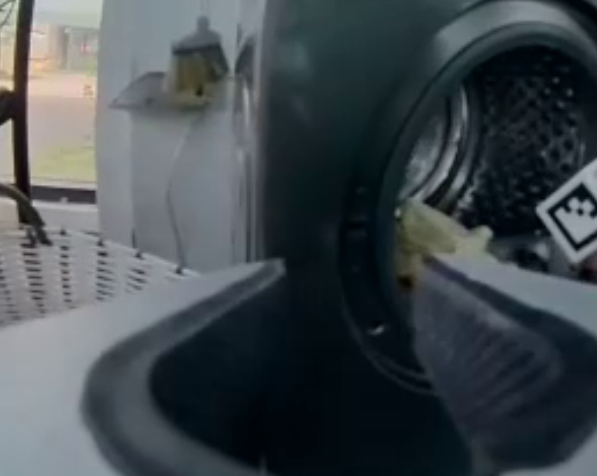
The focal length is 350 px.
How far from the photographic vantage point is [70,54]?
3.315 ft

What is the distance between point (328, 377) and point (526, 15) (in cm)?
39.7

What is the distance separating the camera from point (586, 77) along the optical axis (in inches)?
12.80

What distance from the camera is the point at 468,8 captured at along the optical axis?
222 millimetres

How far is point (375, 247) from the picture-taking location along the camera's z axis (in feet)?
1.009

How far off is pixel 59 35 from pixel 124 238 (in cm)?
73.4

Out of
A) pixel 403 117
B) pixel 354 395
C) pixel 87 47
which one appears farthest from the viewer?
pixel 87 47

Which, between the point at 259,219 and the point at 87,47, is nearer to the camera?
the point at 259,219

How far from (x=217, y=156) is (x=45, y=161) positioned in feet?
2.828

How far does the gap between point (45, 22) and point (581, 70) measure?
1.487m

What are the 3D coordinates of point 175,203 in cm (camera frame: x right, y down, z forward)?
(-28.3, -6.9, 81.4)

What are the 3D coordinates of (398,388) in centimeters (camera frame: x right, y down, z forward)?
(10.1, 16.7, 38.8)

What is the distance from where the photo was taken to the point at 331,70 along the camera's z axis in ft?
0.750

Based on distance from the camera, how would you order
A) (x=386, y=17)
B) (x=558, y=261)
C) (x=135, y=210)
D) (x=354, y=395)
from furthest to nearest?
(x=135, y=210) → (x=354, y=395) → (x=558, y=261) → (x=386, y=17)

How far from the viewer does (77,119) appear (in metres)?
1.133

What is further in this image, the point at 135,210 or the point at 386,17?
the point at 135,210

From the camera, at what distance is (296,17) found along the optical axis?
0.207 metres

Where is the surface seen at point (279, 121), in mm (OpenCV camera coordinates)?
(-14, -80, 240)

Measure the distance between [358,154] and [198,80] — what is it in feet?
2.037

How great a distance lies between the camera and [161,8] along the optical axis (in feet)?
2.489

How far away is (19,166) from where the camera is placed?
69.7cm

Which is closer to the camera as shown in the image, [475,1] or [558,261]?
[475,1]

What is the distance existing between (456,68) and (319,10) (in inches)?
5.10
